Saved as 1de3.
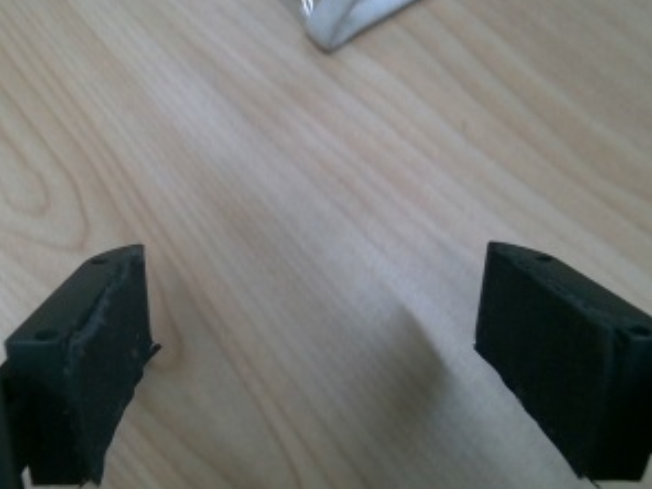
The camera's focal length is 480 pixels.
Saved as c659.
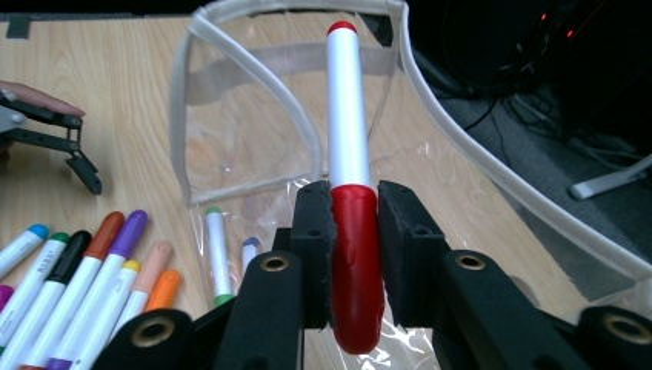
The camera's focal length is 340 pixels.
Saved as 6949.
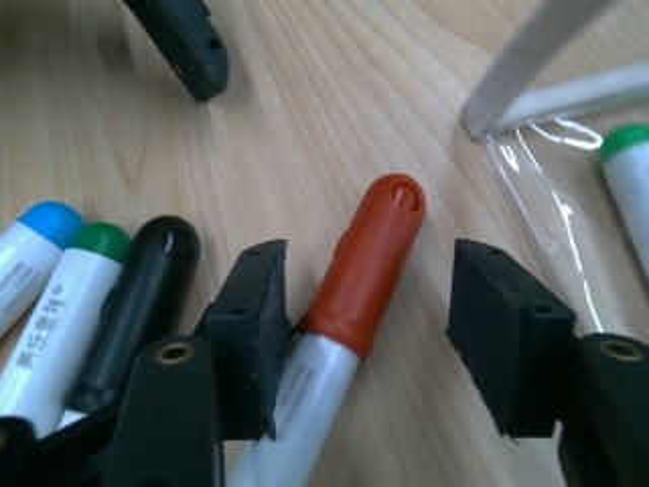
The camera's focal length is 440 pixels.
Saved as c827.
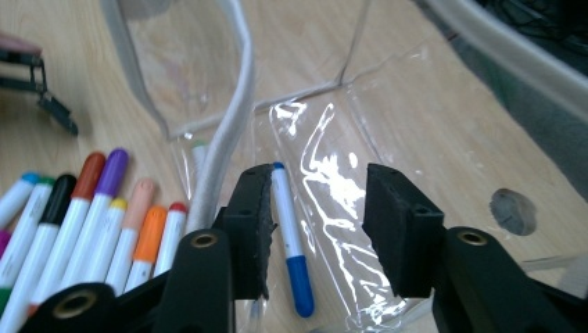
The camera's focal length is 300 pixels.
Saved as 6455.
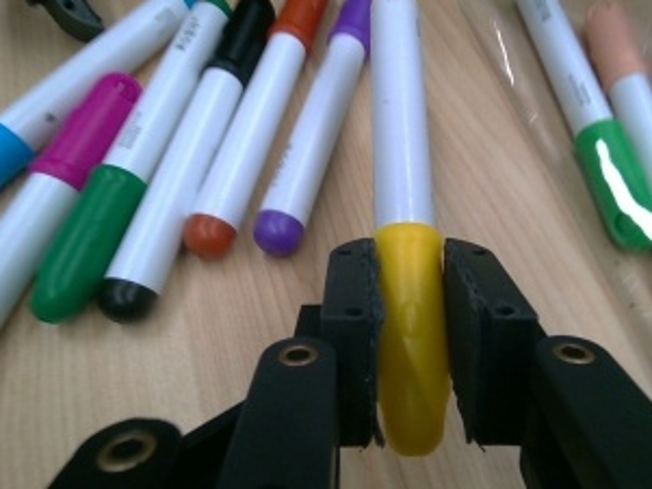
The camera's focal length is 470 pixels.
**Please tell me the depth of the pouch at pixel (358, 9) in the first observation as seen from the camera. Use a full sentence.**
Measured from the camera, the pouch at pixel (358, 9) in the first observation is 15.1cm away.

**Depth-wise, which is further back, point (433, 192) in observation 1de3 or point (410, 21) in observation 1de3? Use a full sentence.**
Between point (433, 192) in observation 1de3 and point (410, 21) in observation 1de3, the one lying at greater depth is point (410, 21) in observation 1de3.

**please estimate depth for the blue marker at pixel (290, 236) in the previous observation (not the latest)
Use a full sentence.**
The blue marker at pixel (290, 236) in the previous observation (not the latest) sits 25.8cm from the camera.

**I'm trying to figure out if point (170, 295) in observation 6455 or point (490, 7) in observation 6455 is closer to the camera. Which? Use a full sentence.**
Between point (170, 295) in observation 6455 and point (490, 7) in observation 6455, the one more in the foreground is point (170, 295) in observation 6455.

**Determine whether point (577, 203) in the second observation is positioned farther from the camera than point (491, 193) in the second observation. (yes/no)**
Yes

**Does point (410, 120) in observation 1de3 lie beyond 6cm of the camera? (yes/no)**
Yes

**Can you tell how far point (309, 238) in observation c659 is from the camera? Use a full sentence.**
Point (309, 238) in observation c659 lies at roughly 7.3cm from the camera.

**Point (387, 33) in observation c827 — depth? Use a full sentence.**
In camera coordinates, point (387, 33) in observation c827 has a depth of 39.9cm.

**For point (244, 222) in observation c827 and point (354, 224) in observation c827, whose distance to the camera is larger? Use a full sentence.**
Checking point (244, 222) in observation c827 against point (354, 224) in observation c827, the farther from the camera turns out to be point (354, 224) in observation c827.

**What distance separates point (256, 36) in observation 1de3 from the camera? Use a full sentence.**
Seen from the camera, point (256, 36) in observation 1de3 lies at a depth of 14.3cm.

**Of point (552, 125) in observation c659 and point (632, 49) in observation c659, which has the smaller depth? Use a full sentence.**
Out of point (552, 125) in observation c659 and point (632, 49) in observation c659, closest to the camera is point (632, 49) in observation c659.

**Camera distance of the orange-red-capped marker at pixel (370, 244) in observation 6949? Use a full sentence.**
Relative to the camera, the orange-red-capped marker at pixel (370, 244) in observation 6949 sits at a depth of 10.0cm.

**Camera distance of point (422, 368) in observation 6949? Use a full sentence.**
Point (422, 368) in observation 6949 lies at roughly 10.5cm from the camera.

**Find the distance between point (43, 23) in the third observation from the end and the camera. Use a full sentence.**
The distance from the camera to point (43, 23) in the third observation from the end is 15.5cm.

